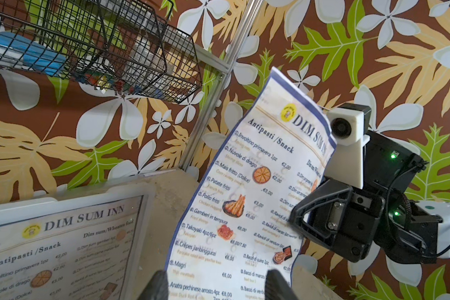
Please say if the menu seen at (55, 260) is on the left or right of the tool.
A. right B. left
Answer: B
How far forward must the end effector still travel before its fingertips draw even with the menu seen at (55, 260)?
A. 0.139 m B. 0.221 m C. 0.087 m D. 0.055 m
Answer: C
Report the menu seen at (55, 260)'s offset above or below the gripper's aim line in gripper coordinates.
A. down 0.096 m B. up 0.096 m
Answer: A
